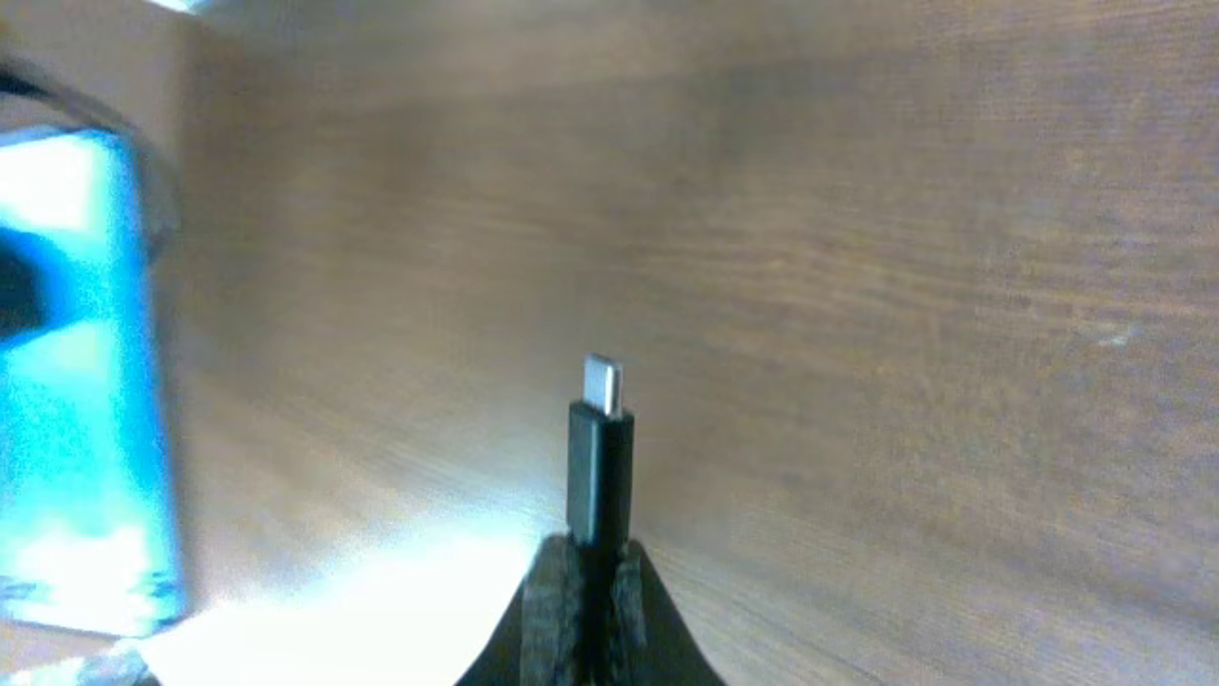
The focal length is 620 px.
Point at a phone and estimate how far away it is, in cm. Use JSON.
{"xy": [90, 559], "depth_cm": 18.6}
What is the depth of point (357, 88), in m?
0.489
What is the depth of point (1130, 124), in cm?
19.7
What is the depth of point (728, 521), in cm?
27.9
